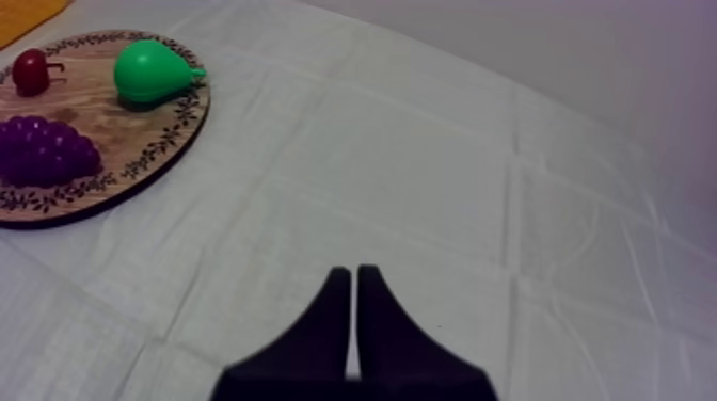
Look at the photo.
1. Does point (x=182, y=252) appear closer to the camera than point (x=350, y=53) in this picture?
Yes.
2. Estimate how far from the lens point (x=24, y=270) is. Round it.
0.23 m.
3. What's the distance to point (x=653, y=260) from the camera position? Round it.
0.41 m.
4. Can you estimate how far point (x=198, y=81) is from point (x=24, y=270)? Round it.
0.26 m.
